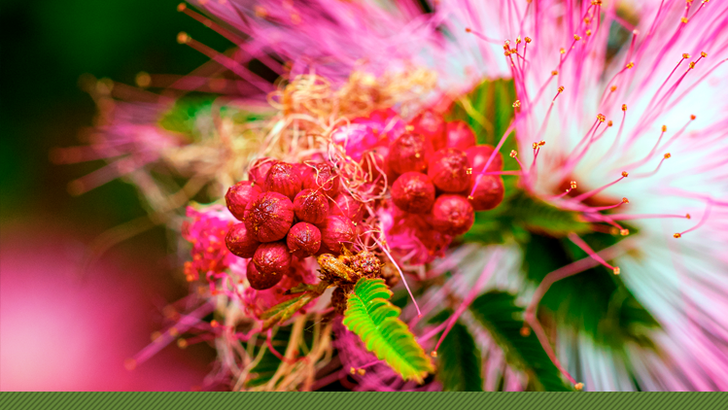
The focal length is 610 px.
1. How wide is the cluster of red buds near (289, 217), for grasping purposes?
1.2 cm.
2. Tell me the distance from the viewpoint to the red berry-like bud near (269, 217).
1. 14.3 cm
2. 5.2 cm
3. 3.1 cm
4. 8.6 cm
2
